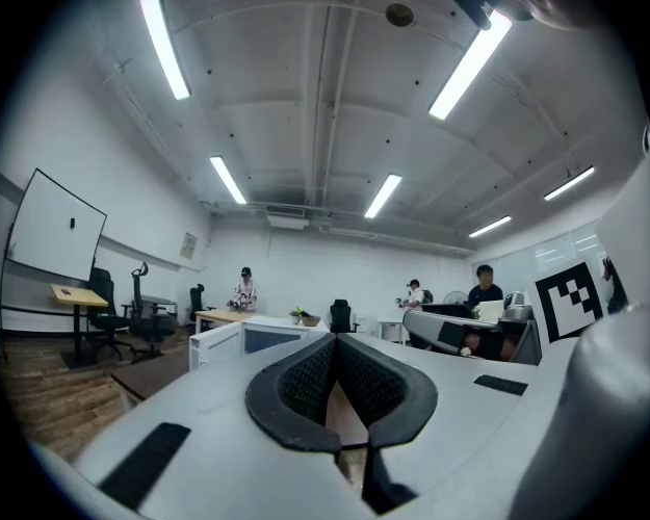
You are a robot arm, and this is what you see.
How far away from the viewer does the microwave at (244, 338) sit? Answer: 0.7 m
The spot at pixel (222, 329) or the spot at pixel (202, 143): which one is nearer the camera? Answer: the spot at pixel (222, 329)
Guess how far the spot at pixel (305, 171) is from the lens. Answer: 2.7 m
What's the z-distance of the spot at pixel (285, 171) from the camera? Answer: 2.9 m
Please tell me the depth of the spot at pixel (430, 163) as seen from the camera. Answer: 2.4 m
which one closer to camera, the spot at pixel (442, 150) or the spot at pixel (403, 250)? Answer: the spot at pixel (442, 150)
